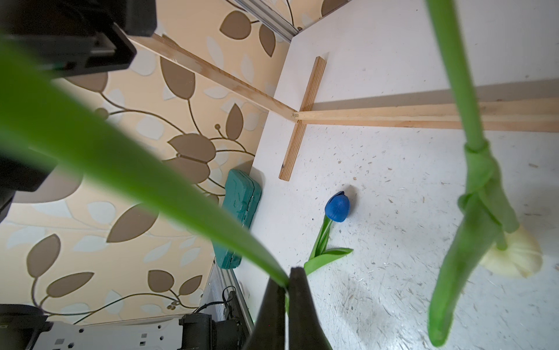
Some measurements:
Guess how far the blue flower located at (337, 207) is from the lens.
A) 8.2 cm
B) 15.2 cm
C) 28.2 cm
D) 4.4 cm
C) 28.2 cm
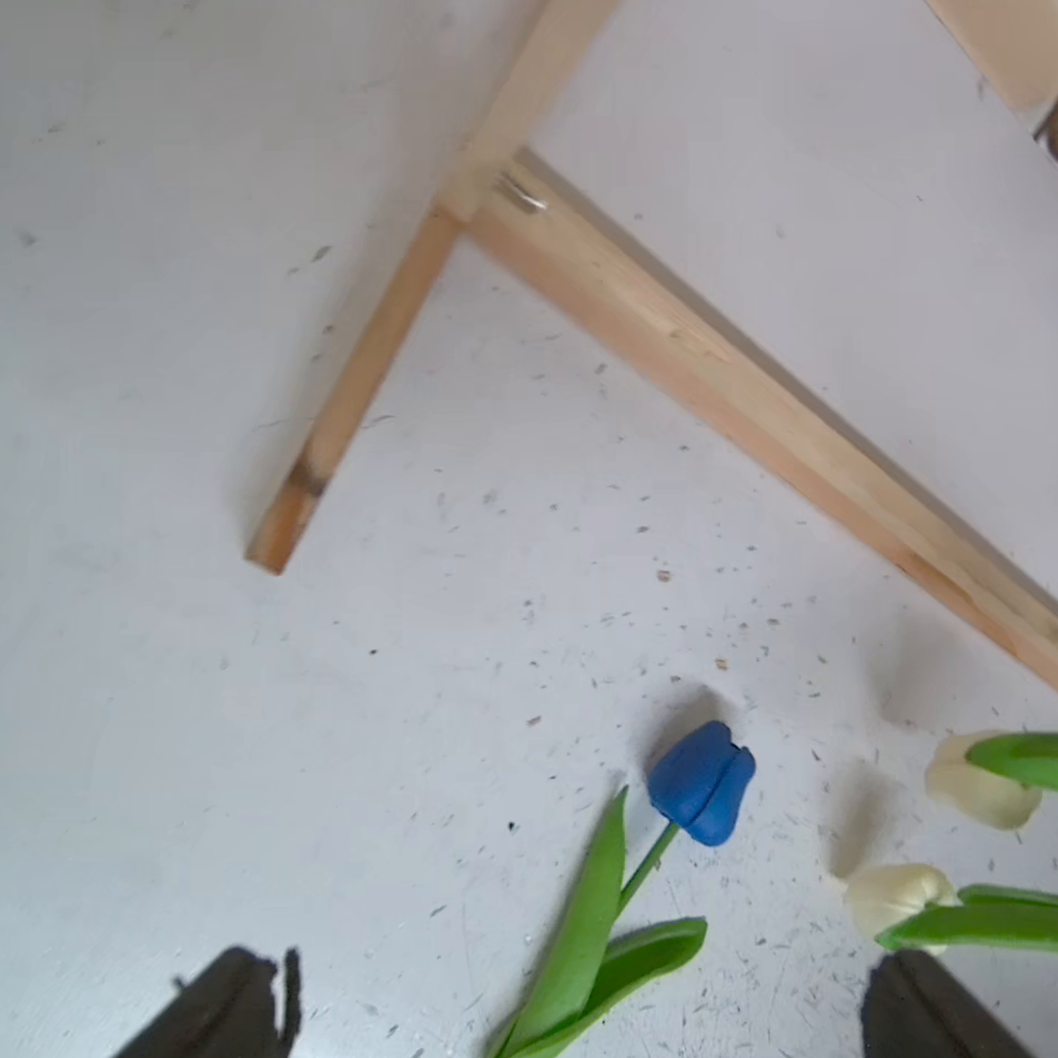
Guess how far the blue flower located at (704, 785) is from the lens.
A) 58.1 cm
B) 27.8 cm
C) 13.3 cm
B) 27.8 cm
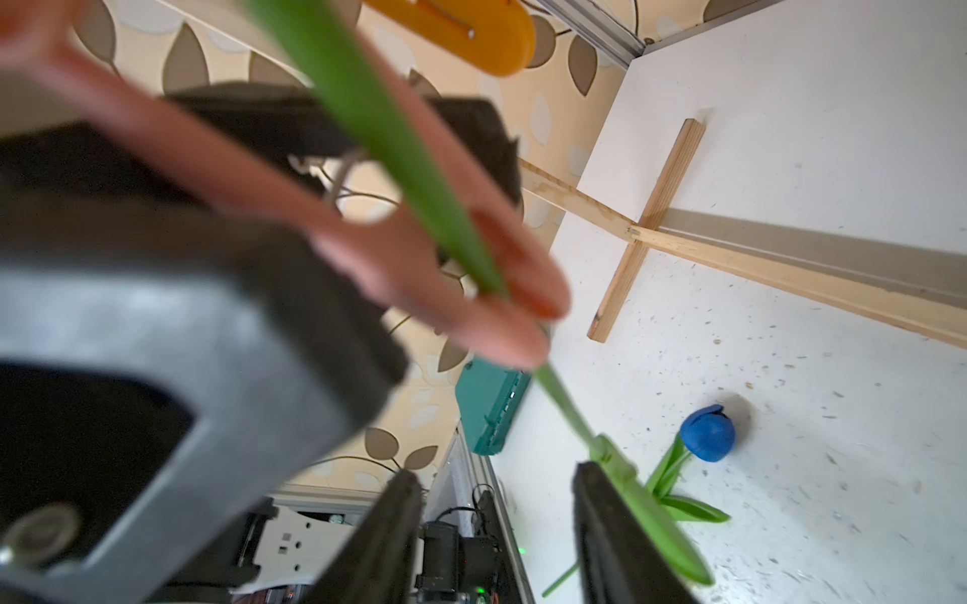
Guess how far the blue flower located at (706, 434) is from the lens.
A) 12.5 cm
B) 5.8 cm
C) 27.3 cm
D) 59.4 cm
C) 27.3 cm
